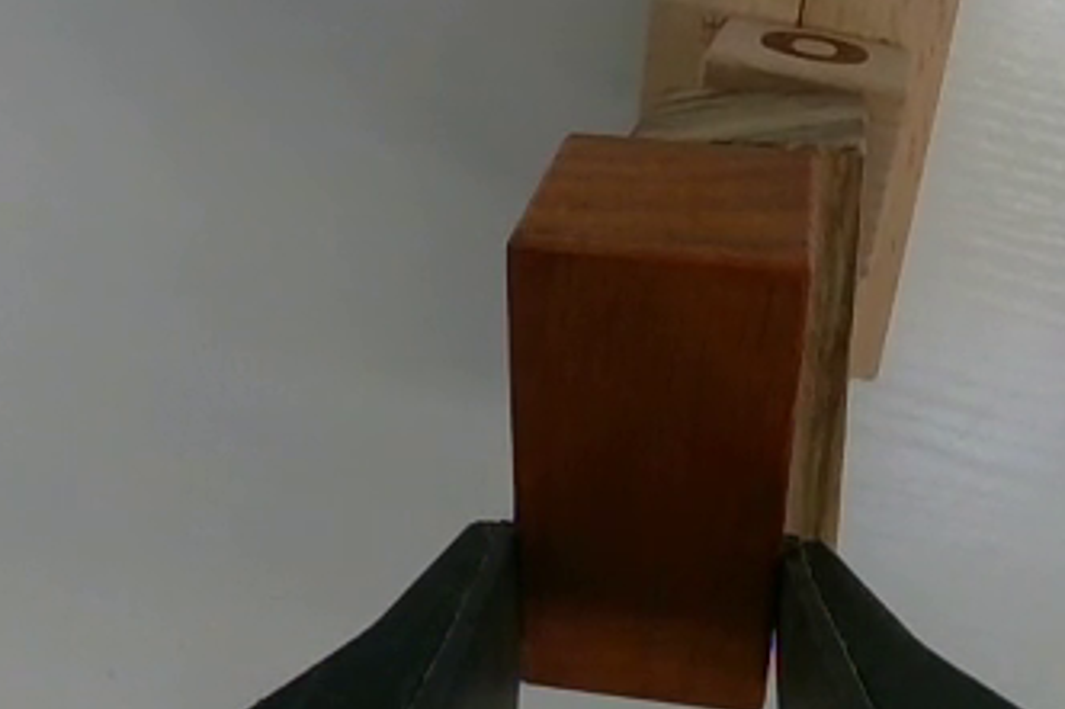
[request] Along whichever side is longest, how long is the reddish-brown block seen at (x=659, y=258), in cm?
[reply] 6.3 centimeters
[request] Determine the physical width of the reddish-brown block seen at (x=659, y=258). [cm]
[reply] 2.8 centimeters
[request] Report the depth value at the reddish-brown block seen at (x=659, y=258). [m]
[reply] 0.120 meters
